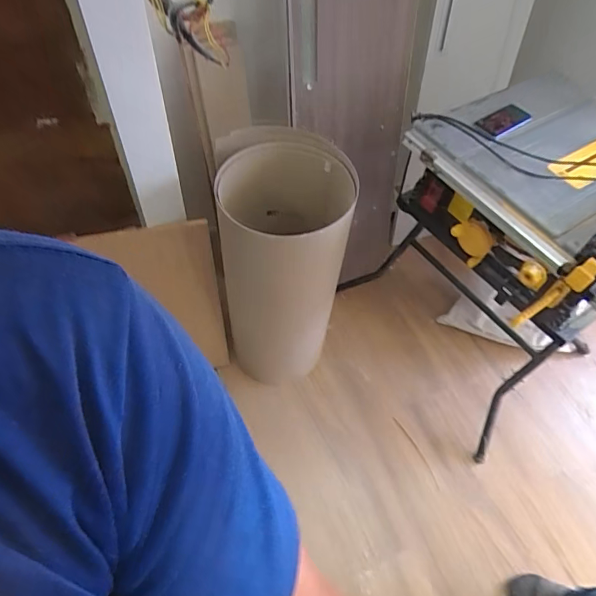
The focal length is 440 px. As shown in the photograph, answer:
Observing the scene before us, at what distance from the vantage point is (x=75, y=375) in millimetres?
156

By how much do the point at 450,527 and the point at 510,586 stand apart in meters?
0.213

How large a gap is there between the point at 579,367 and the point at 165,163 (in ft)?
5.443

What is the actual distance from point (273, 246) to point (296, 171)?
230 millimetres

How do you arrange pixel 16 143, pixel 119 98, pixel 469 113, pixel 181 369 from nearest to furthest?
pixel 181 369 → pixel 119 98 → pixel 469 113 → pixel 16 143

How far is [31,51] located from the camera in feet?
3.867

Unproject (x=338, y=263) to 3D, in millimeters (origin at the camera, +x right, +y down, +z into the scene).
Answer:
(116, -101, 1280)

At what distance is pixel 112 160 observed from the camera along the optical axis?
1483 mm

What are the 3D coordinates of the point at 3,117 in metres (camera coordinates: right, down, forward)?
(-0.853, -0.523, 1.285)

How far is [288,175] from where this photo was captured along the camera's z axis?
1.203 m

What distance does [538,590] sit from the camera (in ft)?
4.187

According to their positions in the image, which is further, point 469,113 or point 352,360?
point 352,360

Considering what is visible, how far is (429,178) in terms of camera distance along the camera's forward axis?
1.273 m

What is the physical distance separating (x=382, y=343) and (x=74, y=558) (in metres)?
1.624

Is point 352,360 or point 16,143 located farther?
point 352,360

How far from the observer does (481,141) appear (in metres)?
1.082

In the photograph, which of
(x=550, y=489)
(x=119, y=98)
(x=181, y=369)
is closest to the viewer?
(x=181, y=369)

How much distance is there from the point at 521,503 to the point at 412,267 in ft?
2.977

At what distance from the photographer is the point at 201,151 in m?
1.568

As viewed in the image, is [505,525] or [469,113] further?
[505,525]

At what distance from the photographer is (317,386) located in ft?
5.418

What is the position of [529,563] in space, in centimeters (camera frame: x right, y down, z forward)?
(71.0, 81.4, 136.2)

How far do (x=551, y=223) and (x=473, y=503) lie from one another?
0.943m
